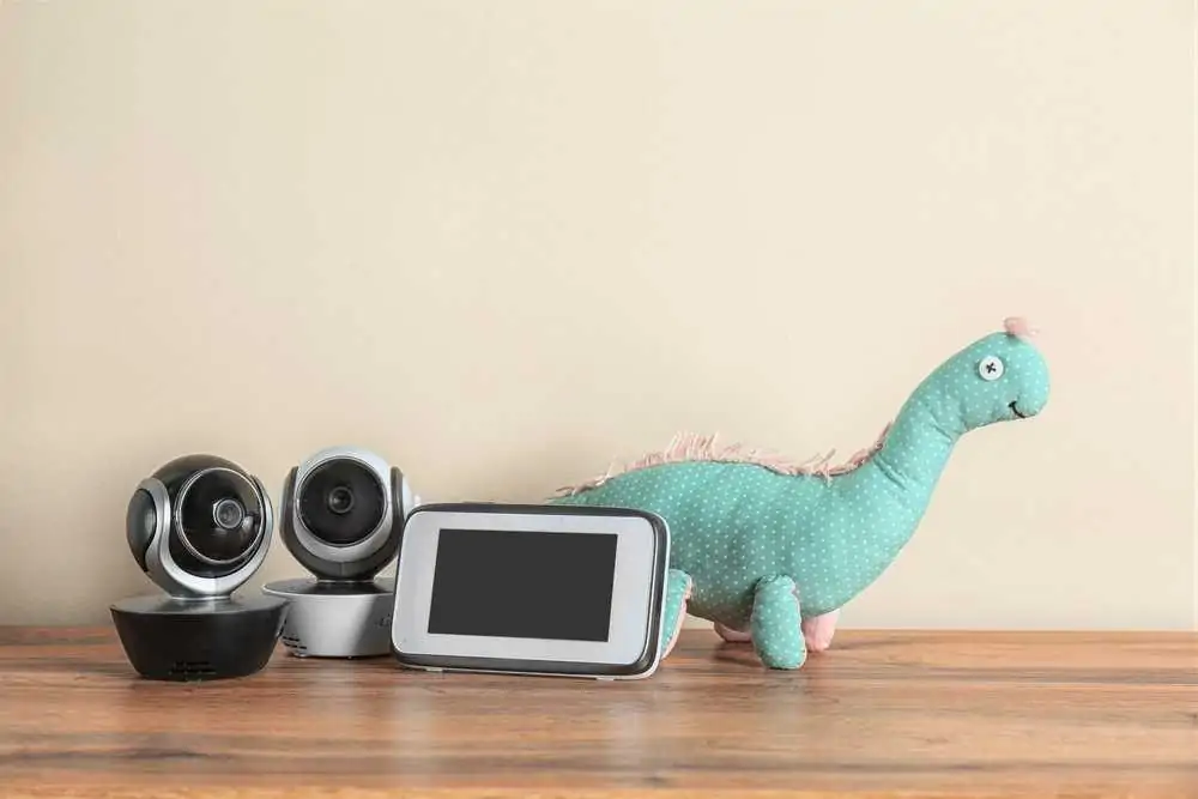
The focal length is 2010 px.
**Hey, how wide's the silver baby monitor camera located at (198, 573), in centimetres? Roughly is fine.**
8 cm

**Hey, how wide's the camera lens located at (219, 518), in centimetres? Roughly is fine.**
5 cm

**If I'm looking through this camera, how far away is the plush dinosaur toy located at (812, 509), in centimetres? Roughly is fine.**
113 cm

